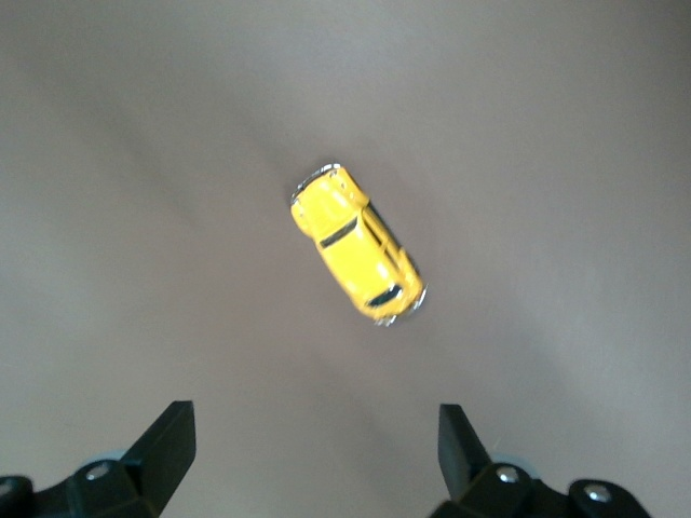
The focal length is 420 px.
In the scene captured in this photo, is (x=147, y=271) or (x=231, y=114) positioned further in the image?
(x=147, y=271)

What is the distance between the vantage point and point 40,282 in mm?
335

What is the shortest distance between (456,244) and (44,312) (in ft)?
1.091

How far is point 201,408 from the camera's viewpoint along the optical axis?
341mm

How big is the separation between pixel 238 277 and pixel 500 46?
0.757 ft

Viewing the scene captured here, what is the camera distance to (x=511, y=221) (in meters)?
0.272

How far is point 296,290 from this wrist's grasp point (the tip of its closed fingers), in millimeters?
149

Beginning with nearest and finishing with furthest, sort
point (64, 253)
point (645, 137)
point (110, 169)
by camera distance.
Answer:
1. point (645, 137)
2. point (110, 169)
3. point (64, 253)

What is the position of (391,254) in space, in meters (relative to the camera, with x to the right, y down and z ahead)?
(0.027, -0.004, 0.264)

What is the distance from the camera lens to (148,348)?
335mm

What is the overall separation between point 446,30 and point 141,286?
28.0 cm

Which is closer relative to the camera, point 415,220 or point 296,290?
point 415,220

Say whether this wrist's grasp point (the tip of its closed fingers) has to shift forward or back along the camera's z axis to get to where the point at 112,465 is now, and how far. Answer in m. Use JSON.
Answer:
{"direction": "back", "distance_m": 0.056}

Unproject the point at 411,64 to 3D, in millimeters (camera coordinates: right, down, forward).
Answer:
(39, -122, 258)

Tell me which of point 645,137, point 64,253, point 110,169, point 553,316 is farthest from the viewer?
point 64,253

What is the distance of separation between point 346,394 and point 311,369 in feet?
0.107

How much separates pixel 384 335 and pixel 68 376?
274 mm

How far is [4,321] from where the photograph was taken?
34.9 cm

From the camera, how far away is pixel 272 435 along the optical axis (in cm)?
33.7

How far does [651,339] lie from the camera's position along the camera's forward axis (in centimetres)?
27.6

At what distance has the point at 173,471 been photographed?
13.2 cm

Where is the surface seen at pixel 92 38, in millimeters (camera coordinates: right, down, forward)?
(-174, -151, 281)

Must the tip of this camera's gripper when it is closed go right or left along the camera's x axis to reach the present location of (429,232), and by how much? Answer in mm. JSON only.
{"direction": "right", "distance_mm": 65}

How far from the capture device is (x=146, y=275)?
319 mm

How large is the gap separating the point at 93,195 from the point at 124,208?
1.03 inches

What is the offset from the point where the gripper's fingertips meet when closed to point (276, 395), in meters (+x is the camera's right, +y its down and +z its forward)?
(-0.045, 0.046, 0.164)

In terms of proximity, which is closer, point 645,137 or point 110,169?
point 645,137
